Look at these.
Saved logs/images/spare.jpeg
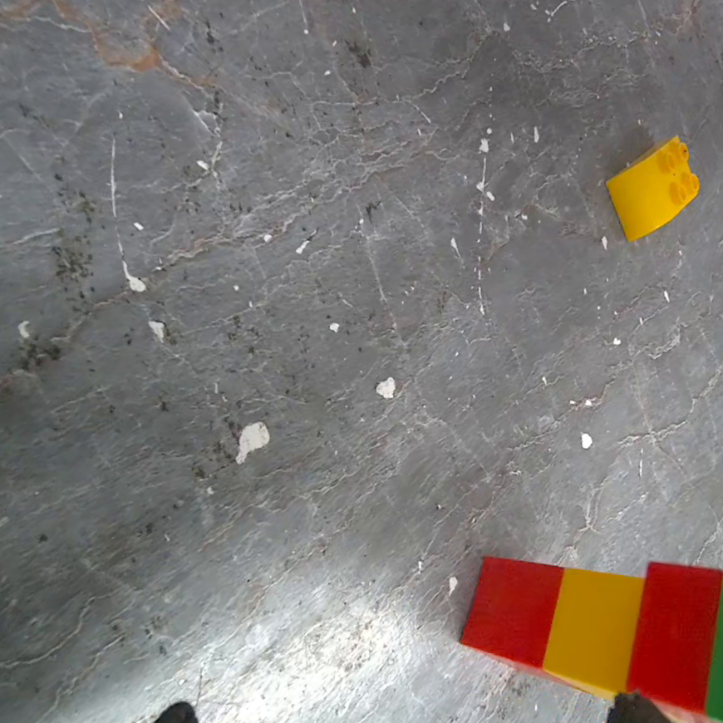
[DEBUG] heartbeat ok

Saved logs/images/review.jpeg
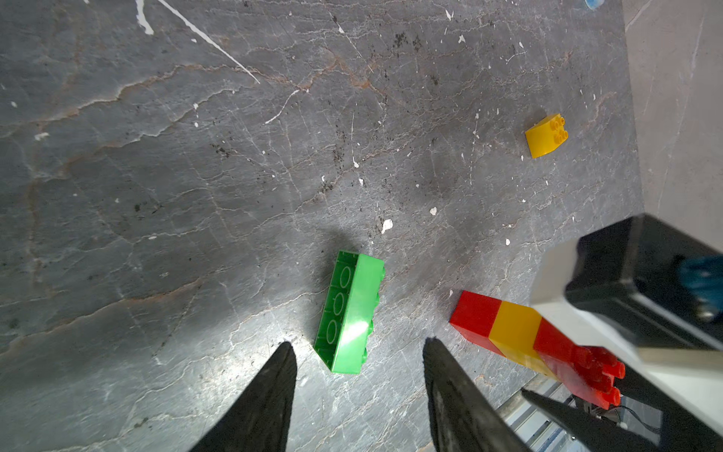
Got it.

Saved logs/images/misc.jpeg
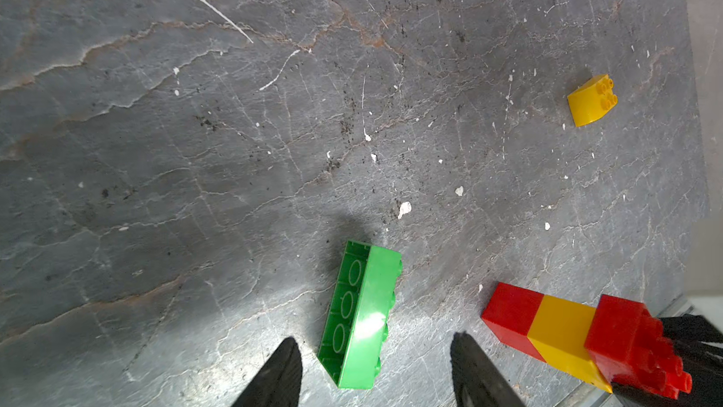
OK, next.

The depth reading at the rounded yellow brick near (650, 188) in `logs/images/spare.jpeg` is 0.28 m.
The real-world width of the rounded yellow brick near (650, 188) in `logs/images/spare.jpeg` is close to 0.03 m.
